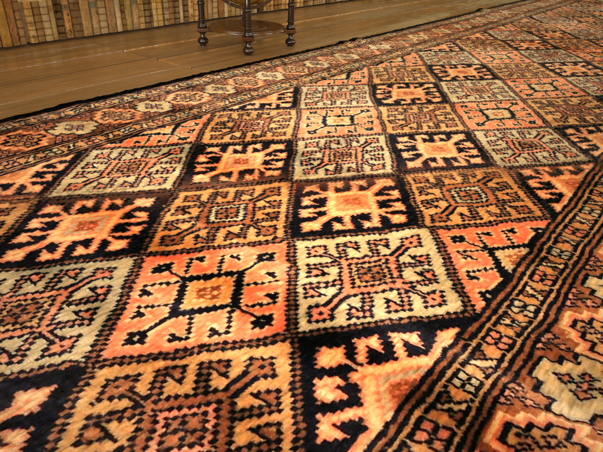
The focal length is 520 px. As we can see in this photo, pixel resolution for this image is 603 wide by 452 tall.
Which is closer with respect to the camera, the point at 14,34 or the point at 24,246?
the point at 24,246

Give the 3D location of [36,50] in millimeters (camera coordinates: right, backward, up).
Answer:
(-3064, -6030, 2151)

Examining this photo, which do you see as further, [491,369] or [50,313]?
[50,313]

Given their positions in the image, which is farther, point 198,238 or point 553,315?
point 198,238

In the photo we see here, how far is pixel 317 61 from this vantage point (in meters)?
5.93

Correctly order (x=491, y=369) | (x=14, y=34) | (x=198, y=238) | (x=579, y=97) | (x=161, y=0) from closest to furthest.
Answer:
1. (x=491, y=369)
2. (x=198, y=238)
3. (x=579, y=97)
4. (x=14, y=34)
5. (x=161, y=0)

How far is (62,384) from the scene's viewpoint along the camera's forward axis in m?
1.74

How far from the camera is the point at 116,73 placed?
5.27 metres

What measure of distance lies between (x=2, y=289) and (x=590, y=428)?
225 centimetres

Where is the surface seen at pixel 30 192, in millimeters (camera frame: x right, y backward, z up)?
(-1513, -2913, 244)

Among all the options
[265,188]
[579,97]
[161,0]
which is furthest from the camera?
[161,0]

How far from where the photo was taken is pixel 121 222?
267 cm

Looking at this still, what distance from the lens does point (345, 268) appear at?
238cm

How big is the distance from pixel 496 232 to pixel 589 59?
5151 millimetres

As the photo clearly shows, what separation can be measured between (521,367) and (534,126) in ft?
9.60

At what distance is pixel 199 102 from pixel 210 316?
2854mm

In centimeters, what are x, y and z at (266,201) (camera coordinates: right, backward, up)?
(-20, -292, 20)

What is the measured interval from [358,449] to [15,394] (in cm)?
111

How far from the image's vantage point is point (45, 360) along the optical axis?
183 cm

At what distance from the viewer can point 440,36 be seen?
7589 mm

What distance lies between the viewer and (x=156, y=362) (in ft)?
6.01

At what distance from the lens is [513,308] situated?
7.13 ft

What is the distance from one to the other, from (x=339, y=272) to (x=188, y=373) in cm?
85
